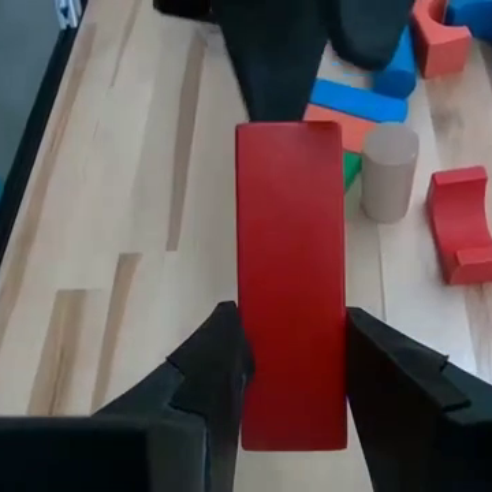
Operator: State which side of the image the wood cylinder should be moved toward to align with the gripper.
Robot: left
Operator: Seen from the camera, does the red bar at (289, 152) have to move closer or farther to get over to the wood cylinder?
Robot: farther
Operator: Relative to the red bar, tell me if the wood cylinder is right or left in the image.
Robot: right
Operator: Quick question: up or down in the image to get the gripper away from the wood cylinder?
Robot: down
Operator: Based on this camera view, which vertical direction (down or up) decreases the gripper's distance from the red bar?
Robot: up
